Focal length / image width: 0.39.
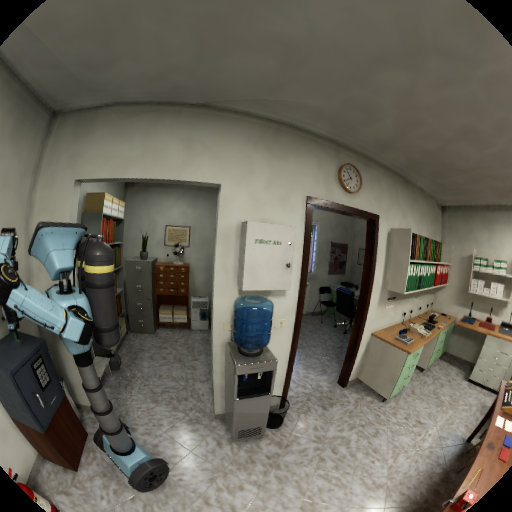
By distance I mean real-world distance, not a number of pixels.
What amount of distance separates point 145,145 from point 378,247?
7.828ft

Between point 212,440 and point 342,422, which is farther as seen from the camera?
point 342,422

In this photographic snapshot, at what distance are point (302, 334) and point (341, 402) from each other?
194.9 cm

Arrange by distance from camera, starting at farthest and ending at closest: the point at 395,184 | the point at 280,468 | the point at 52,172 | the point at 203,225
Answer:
the point at 203,225 → the point at 395,184 → the point at 280,468 → the point at 52,172

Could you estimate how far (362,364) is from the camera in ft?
6.85

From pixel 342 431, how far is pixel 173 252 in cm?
367.3

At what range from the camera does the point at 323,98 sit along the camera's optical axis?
1016mm

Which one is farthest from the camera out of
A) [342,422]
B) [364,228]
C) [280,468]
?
[364,228]

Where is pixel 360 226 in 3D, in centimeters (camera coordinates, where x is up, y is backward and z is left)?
(79.1, -481.2, -280.3)

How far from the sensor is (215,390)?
57.87 inches

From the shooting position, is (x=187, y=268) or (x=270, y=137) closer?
(x=270, y=137)

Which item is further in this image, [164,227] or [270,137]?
[164,227]

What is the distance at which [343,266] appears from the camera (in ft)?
16.42

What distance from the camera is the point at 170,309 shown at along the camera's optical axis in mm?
3425

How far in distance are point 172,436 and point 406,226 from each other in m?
3.54

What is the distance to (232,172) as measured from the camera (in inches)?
53.07

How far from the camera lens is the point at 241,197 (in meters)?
1.39

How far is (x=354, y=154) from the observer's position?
1.70 meters

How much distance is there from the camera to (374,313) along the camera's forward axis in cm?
201.5

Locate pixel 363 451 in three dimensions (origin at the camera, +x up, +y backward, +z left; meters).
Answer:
(-1.776, -0.985, -0.976)

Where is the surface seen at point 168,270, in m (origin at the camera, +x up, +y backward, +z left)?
(-0.254, -3.265, 1.535)

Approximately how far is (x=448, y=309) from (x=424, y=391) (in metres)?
1.73

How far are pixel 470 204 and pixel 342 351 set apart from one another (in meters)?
3.57
